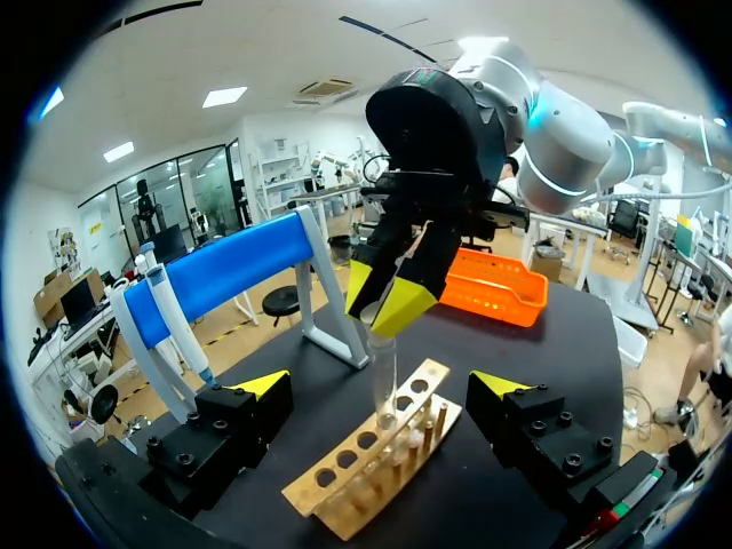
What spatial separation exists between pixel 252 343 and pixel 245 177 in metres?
3.834

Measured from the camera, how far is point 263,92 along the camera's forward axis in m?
2.547

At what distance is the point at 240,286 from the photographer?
0.260 metres

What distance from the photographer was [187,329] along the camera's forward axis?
0.189m

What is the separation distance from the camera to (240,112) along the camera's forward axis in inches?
121.85

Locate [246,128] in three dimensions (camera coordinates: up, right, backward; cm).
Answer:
(297.2, -247.5, -338.6)

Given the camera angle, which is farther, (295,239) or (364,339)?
(364,339)

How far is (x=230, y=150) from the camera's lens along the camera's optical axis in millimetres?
4203

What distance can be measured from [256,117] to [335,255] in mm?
3518

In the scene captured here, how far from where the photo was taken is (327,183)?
4.811m

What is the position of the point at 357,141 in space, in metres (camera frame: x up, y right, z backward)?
(3.632, -0.501, -5.325)

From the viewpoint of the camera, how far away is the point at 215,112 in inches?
102.68

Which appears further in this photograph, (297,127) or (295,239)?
(297,127)

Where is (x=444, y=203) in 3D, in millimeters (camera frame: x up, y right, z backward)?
(54, 44, -149)

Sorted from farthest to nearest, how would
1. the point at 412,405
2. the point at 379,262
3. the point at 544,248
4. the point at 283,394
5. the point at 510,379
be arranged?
the point at 544,248 > the point at 510,379 > the point at 412,405 > the point at 379,262 > the point at 283,394

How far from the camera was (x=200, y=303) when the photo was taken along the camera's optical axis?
0.222 m

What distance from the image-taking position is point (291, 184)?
4313 millimetres

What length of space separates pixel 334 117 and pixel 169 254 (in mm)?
4973

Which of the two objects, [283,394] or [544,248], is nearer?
[283,394]

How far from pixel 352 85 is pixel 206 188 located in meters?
3.813

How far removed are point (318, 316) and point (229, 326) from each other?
5.806ft

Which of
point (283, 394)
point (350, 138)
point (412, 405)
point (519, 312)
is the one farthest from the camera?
point (350, 138)

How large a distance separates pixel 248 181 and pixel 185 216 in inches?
69.78
